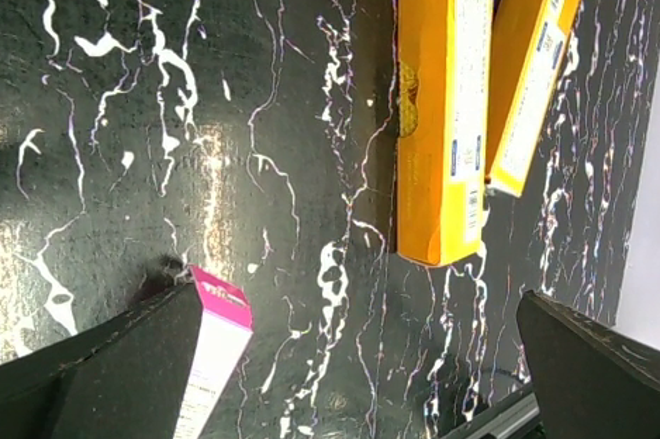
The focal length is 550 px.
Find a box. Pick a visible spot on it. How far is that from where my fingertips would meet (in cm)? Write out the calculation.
Where the fingertips would meet: at (362, 303), depth ≈ 14.9 cm
Box: at (443, 0), depth ≈ 31.9 cm
Ahead = object depth - fingertip depth = 31.9 - 14.9 = 17.0 cm
Right of the fingertips ≈ 4.5 cm
Down from the fingertips ≈ -15.4 cm
Distance = √(ahead² + right² + down²) = √(17.0² + 4.5² + (-15.4)²) = 23.4 cm
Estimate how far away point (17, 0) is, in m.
0.200
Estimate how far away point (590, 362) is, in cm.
10.4
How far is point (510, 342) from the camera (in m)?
0.554
